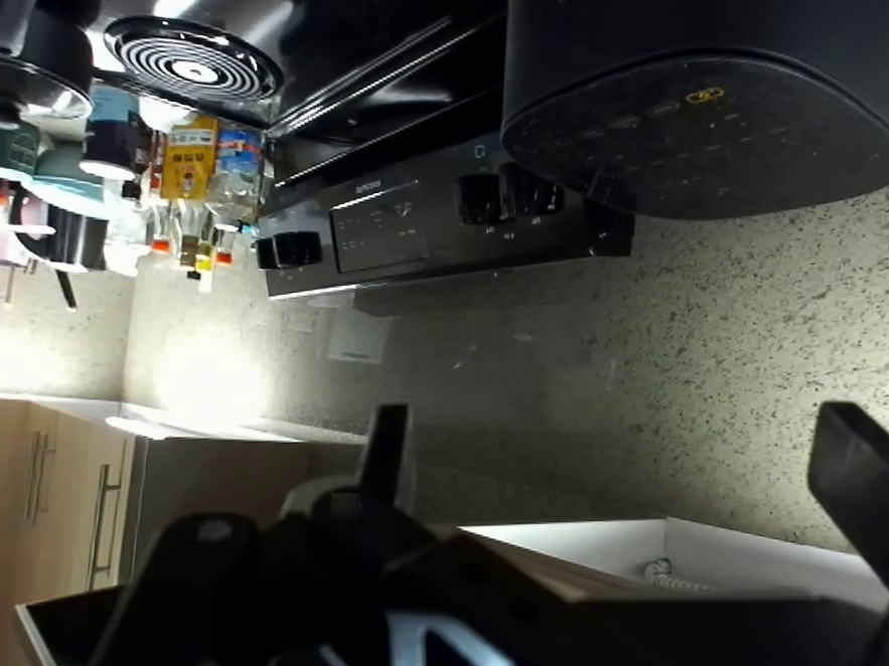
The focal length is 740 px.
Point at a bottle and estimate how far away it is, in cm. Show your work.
Pixel: (236, 179)
Opposite edges: (229, 227), (240, 127)
Size in pixels = √((240 − 229)² + (227 − 127)²) = 101 px
True size ≈ 16.8 cm
Depth = focal length × true size / size in pixels = 740 × 16.8 / 101 = 123.1 cm
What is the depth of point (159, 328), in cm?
216.7
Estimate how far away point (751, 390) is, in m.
0.665
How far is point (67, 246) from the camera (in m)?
1.544
